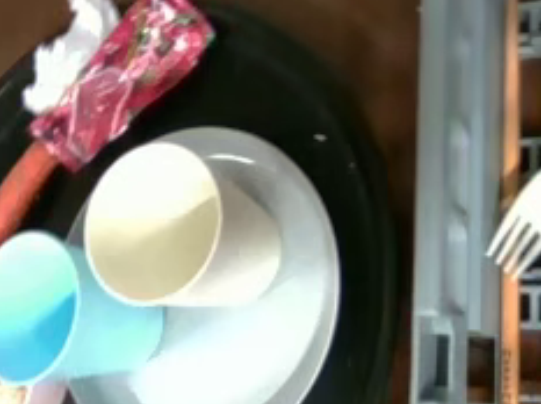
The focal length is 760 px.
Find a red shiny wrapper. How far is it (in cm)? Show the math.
Pixel: (154, 45)
Opposite edges: (53, 154), (190, 5)
Apparent size = √((190 − 53)² + (154 − 5)²) = 202 px
True size ≈ 12.9 cm
Depth = focal length × true size ÷ apparent size = 760 × 12.9 ÷ 202 = 48.5 cm
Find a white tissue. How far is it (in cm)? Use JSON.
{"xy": [61, 56], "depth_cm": 48.7}
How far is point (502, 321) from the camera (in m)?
0.324
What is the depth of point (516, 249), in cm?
31.6
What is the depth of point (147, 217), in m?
0.365
